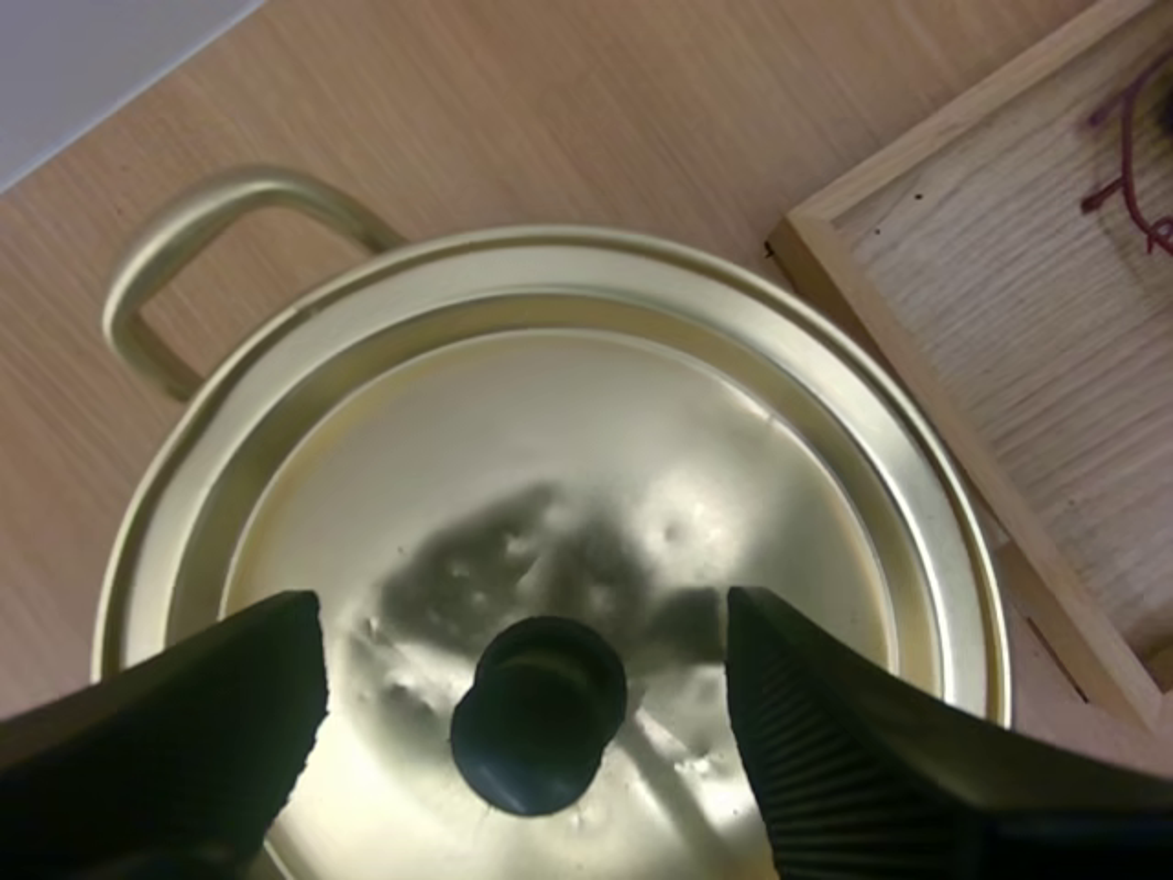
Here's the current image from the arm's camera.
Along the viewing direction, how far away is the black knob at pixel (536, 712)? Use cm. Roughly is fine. Around 11 centimetres.
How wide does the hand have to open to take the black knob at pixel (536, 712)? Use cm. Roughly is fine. Around 2 centimetres.
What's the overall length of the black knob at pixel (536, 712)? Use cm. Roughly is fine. Around 3 centimetres.
